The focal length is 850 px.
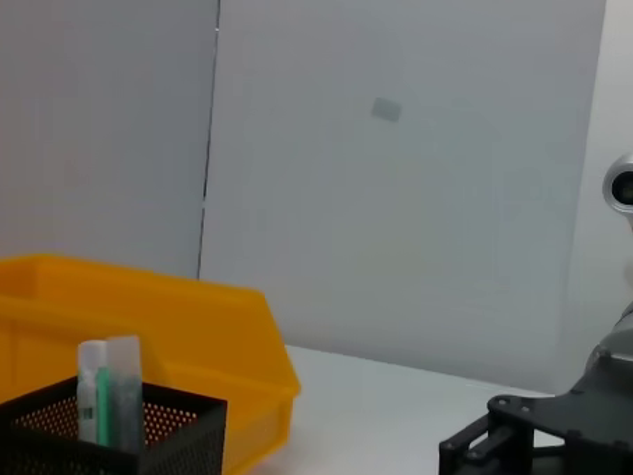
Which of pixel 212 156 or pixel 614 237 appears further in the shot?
pixel 614 237

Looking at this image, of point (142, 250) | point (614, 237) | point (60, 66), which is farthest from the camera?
point (614, 237)

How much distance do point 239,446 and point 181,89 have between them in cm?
49.6

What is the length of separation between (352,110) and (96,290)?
405mm

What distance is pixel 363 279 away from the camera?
3.051 ft

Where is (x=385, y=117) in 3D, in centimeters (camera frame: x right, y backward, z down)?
(7.4, -90.8, -12.8)

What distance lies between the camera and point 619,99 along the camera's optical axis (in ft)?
8.486

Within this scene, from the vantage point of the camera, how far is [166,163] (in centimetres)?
88.8

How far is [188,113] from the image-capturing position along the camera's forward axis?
0.916 metres

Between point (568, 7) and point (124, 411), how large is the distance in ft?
2.148

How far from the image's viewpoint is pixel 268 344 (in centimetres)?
56.5

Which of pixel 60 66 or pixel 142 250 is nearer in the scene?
pixel 60 66

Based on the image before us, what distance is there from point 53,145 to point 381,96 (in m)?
0.356

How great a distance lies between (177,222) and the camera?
92.6 centimetres

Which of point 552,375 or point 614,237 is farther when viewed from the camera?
point 614,237

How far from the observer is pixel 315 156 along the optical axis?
3.059 ft

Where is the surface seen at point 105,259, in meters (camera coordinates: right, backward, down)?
(-0.199, -0.804, 0.021)

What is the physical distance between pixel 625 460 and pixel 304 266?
0.640 m

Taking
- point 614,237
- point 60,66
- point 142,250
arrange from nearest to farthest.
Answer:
point 60,66
point 142,250
point 614,237

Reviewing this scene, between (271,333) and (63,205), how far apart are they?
0.265 metres

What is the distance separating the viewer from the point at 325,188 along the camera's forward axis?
36.72 inches

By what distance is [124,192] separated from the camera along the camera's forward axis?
819mm

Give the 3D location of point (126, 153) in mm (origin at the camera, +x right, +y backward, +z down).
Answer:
(-181, -813, -79)
